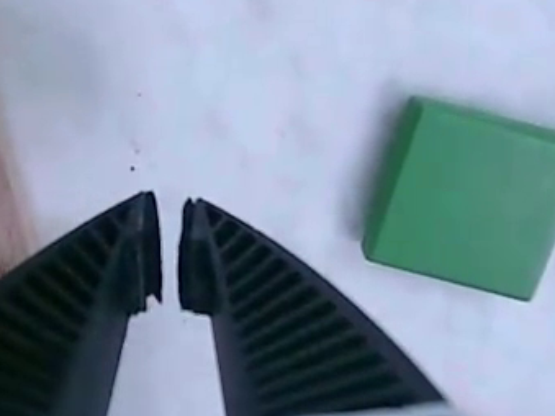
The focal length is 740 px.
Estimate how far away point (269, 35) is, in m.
0.151
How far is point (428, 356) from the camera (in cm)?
16.8
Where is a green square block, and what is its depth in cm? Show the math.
Position in the image: (475, 194)
Edge pixels: (451, 282), (496, 114)
Apparent span = √((496 − 451)² + (282 − 114)²) = 174 px
Actual span ≈ 3.6 cm
Distance from the camera = focal length × actual span / apparent span = 740 × 3.6 / 174 = 15.3 cm
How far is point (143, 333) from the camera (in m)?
0.170
